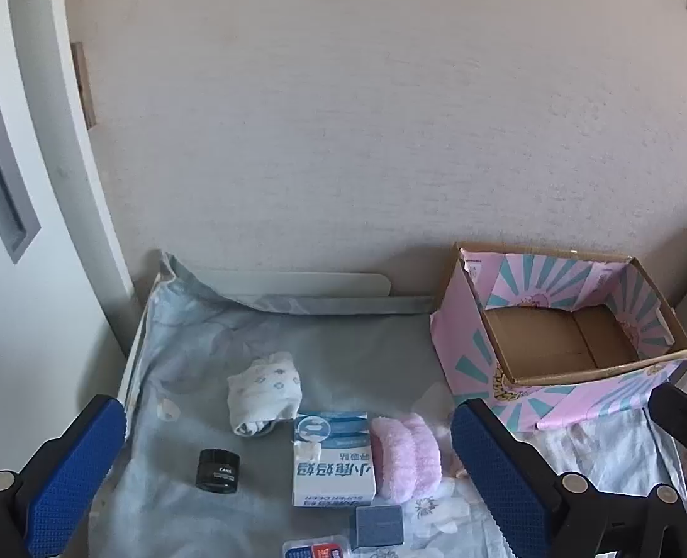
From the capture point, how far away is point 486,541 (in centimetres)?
27.5

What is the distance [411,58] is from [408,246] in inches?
7.73

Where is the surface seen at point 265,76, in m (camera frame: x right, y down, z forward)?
(-0.056, -0.161, 0.270)

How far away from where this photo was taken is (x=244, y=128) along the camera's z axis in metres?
0.295

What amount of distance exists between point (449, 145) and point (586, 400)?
28.7 cm

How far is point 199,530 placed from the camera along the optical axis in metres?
0.255

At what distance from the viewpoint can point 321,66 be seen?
274mm

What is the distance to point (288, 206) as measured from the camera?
0.353m

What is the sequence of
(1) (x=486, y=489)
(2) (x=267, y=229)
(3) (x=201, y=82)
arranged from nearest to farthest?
(1) (x=486, y=489), (3) (x=201, y=82), (2) (x=267, y=229)

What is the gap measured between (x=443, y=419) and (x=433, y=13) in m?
0.377

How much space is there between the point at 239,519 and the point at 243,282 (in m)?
0.239

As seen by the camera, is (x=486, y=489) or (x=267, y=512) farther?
(x=267, y=512)

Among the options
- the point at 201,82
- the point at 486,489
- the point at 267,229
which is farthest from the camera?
the point at 267,229

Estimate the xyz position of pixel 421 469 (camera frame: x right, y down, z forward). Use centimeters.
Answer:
(7.0, 15.6, 29.0)

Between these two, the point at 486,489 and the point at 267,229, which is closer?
the point at 486,489

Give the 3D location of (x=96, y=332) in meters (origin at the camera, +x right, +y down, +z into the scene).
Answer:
(-0.275, 0.056, 0.366)

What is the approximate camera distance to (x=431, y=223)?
0.394 metres

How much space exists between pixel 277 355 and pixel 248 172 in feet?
0.621

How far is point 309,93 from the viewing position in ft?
0.940

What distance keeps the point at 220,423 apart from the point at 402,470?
6.98 inches

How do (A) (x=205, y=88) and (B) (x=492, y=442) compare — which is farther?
(A) (x=205, y=88)

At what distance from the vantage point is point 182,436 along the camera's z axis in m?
0.320

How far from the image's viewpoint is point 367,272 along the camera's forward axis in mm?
424
